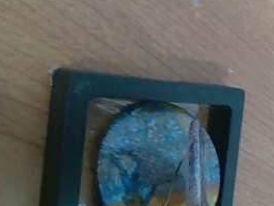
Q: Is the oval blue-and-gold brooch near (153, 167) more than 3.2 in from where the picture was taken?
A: Yes.
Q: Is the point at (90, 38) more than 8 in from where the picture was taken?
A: No.
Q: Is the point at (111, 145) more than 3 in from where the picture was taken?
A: Yes.
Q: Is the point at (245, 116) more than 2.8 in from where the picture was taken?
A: Yes.
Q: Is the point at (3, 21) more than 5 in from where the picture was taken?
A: No.
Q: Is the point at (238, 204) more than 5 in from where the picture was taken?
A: Yes.
